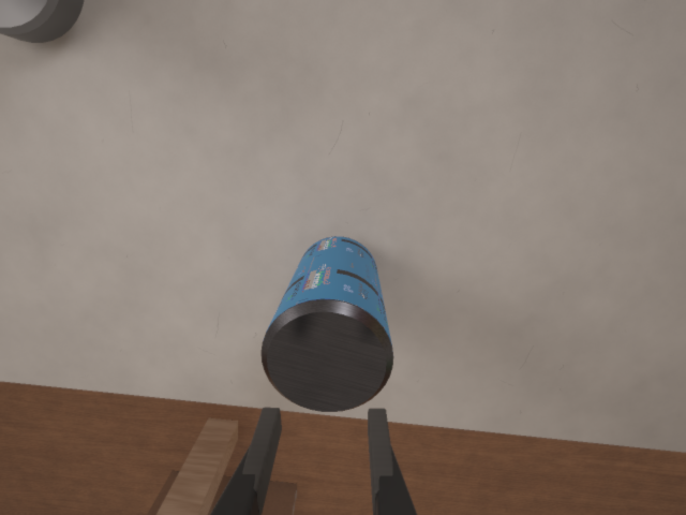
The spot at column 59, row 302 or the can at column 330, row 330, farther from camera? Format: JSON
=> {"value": "spot at column 59, row 302"}
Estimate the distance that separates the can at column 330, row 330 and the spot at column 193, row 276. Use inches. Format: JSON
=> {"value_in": 7.0}
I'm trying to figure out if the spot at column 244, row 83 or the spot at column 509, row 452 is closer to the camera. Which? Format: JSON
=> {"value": "spot at column 244, row 83"}
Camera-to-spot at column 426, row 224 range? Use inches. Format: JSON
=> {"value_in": 9.9}
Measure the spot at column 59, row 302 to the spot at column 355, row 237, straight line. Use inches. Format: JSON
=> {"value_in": 10.8}
